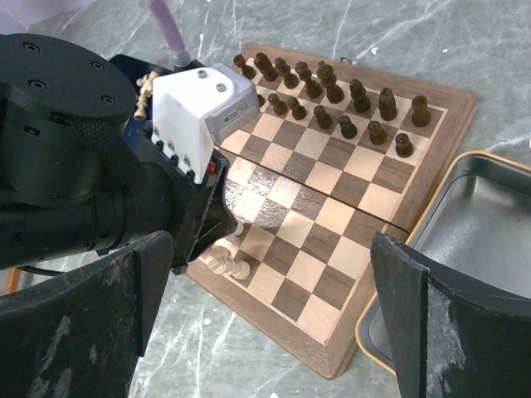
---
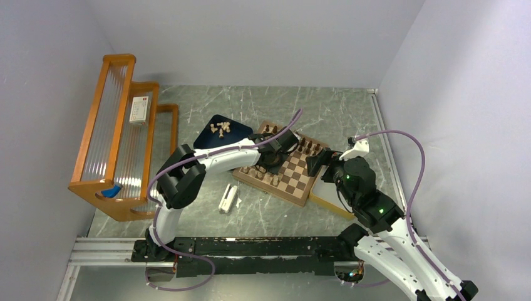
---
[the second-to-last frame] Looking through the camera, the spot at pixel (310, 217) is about 35.2 centimeters away.
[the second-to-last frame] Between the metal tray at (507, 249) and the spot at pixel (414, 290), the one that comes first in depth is the spot at pixel (414, 290).
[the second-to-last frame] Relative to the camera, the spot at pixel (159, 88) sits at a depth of 22.8 centimeters.
